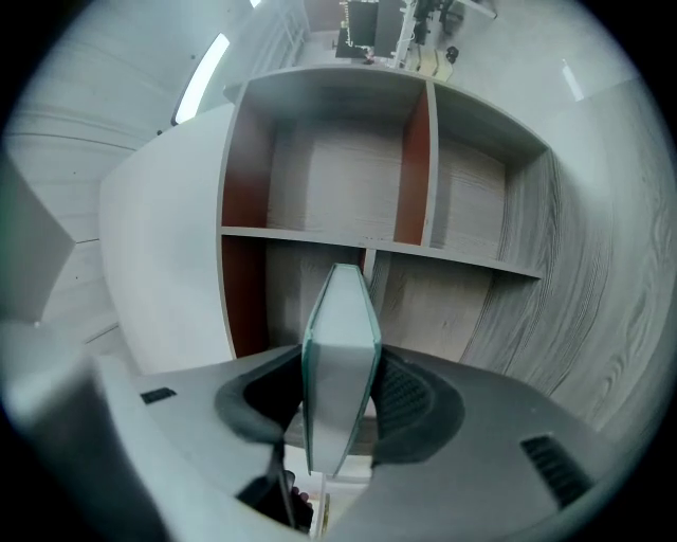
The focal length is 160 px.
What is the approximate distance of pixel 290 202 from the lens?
310 millimetres

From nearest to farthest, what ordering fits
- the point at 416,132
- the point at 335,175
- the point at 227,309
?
the point at 416,132
the point at 227,309
the point at 335,175

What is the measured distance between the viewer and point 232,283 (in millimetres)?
246

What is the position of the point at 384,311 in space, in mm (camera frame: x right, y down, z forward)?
(106, 95, 347)

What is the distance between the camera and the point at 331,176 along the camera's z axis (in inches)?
11.50

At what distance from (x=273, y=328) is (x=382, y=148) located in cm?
48.3

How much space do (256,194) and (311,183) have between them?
0.11 meters

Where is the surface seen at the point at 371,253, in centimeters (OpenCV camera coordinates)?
(4.2, -2.0, 19.1)

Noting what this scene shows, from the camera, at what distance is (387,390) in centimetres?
7.1

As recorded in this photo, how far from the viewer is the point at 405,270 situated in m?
0.33

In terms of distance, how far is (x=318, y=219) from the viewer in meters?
0.32

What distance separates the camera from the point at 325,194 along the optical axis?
0.990 ft

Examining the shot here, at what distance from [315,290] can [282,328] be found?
0.14 meters

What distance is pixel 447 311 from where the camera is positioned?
1.106 ft

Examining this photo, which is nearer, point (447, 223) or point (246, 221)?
point (246, 221)

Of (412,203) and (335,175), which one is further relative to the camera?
(335,175)

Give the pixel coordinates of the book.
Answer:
(342, 318)

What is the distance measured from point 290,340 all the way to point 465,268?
46.6 centimetres
